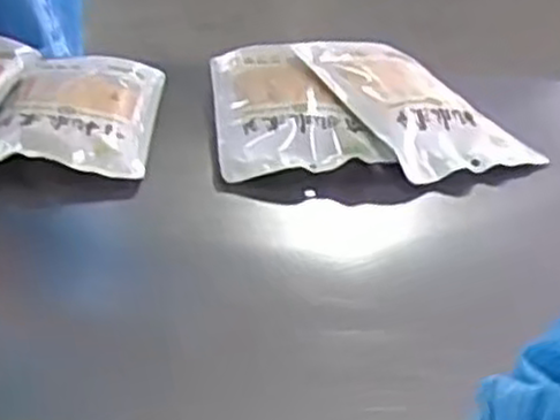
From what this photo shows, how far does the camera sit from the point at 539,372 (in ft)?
0.985

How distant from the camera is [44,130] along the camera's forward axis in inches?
30.66

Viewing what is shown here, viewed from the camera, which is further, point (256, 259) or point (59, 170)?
point (256, 259)

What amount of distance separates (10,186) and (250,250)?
58.0 cm

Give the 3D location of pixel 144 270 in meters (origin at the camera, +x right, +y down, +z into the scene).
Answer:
(-0.198, 0.089, 1.254)

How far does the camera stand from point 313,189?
2.546 ft

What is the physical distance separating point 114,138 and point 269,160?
0.492 ft

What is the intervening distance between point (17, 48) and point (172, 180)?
299mm

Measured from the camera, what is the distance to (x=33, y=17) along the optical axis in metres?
1.072

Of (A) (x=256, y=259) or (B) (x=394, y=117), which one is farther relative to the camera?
(A) (x=256, y=259)

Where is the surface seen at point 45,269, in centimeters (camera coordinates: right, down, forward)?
(-32.6, 8.3, 118.9)

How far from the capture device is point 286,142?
80.3 cm

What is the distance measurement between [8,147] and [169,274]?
554mm

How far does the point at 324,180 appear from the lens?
0.773 meters

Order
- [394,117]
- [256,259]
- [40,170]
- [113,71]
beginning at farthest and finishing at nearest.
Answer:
[256,259]
[113,71]
[394,117]
[40,170]

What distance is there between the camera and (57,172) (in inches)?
29.60

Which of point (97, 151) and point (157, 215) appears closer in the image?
point (97, 151)

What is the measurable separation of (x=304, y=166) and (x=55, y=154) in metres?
0.221

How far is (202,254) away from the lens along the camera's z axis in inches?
50.11

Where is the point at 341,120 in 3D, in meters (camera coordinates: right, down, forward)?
(0.059, -0.086, 0.830)

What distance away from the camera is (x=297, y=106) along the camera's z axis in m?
0.847

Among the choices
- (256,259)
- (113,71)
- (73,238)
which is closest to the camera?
(113,71)

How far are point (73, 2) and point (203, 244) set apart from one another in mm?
381
